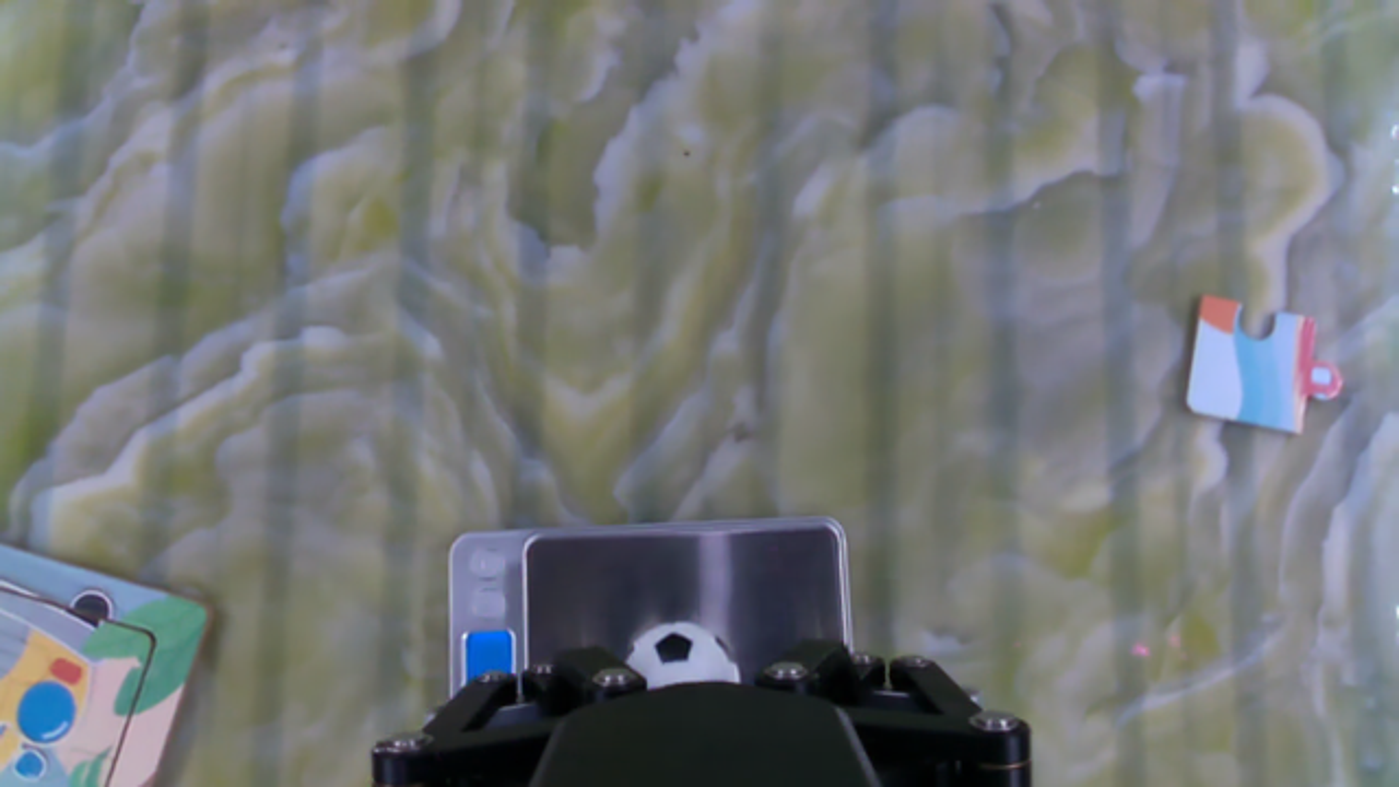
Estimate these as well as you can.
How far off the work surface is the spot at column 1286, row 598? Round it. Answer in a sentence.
The spot at column 1286, row 598 is 0 centimeters above the work surface.

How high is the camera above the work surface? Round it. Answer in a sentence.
The camera is 33 centimeters above the work surface.

